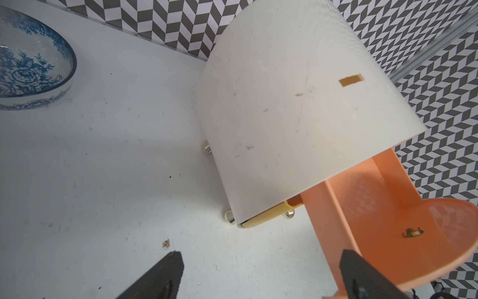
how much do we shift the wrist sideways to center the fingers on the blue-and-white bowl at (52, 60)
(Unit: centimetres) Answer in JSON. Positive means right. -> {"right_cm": -26.7}
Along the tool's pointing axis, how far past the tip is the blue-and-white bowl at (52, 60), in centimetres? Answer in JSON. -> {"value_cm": 19.6}
